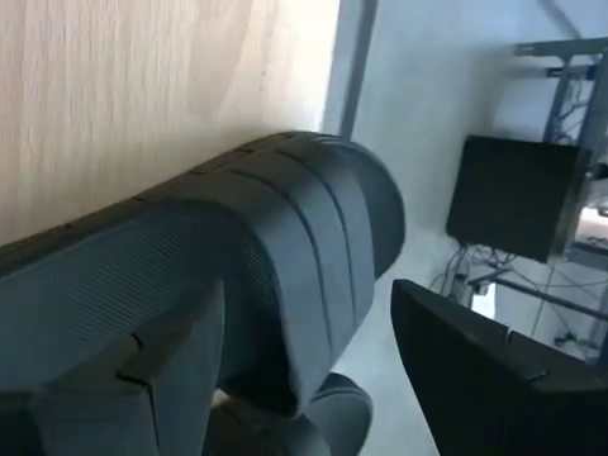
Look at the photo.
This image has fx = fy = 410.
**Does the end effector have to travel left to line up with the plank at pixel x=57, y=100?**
yes

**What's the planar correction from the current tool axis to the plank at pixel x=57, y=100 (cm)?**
8.5 centimeters left and 4.6 centimeters up

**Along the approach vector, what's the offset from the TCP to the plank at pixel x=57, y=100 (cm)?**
4.9 centimeters

